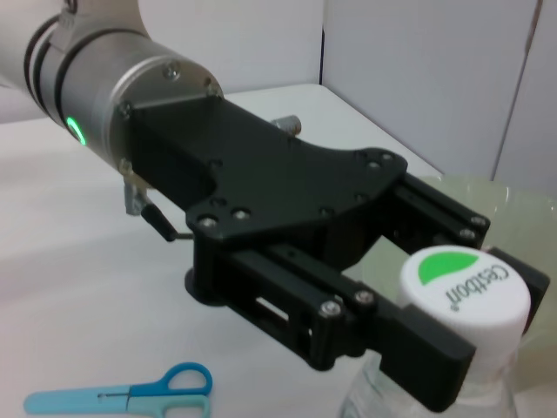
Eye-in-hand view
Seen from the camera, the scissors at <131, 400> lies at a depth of 0.354 metres.
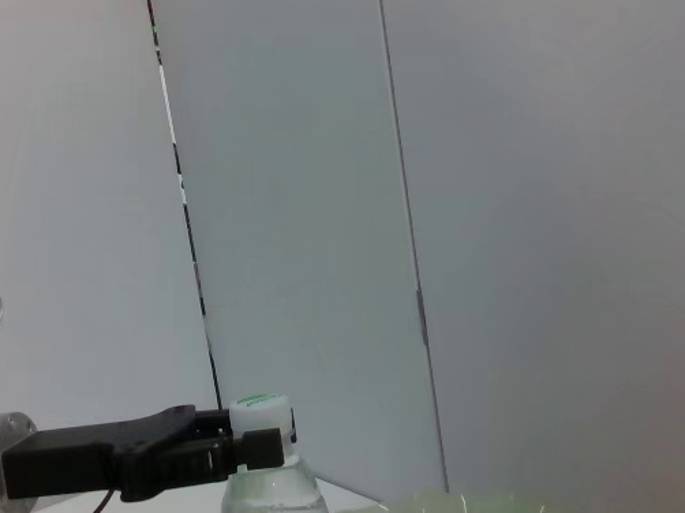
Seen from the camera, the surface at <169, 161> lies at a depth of 0.989 metres.
